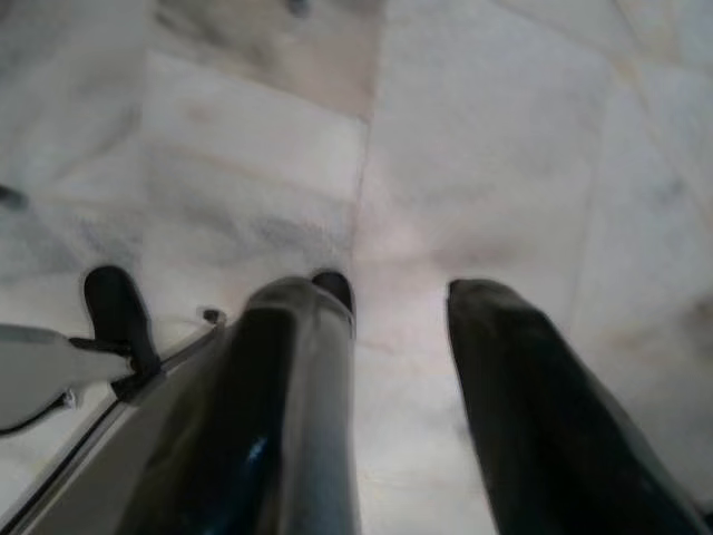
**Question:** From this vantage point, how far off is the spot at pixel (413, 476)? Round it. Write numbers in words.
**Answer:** sixty-two centimetres

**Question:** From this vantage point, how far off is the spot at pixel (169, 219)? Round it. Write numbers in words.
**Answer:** fifty-nine centimetres

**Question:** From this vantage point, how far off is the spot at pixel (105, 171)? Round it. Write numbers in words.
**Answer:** fifty-nine centimetres

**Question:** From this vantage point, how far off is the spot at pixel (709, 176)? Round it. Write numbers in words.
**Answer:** sixty-one centimetres

